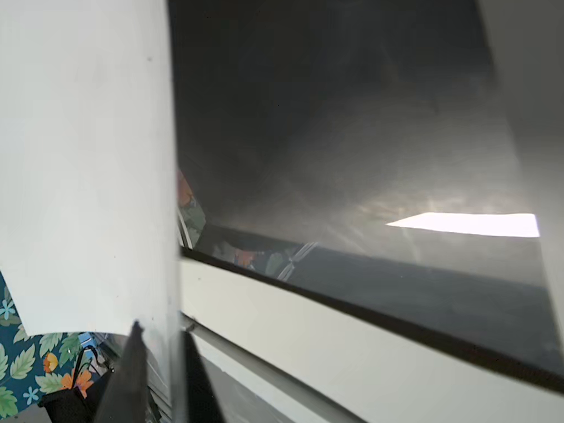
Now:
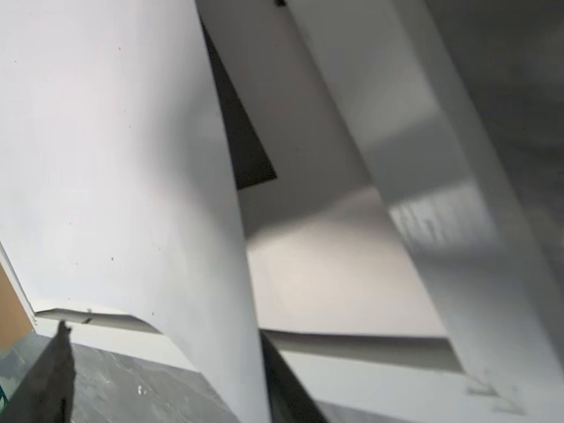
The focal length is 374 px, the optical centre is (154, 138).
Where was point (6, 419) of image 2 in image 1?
on the gripper
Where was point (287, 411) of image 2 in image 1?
on the gripper
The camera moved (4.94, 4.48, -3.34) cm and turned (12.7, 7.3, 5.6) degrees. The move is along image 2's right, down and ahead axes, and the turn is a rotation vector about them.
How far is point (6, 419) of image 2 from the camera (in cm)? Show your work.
Match in image 1: it moves with the camera, so can't triangulate
Estimated depth ≈ 6.5 cm
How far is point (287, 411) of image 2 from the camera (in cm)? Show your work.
Match in image 1: it moves with the camera, so can't triangulate
Estimated depth ≈ 6.7 cm
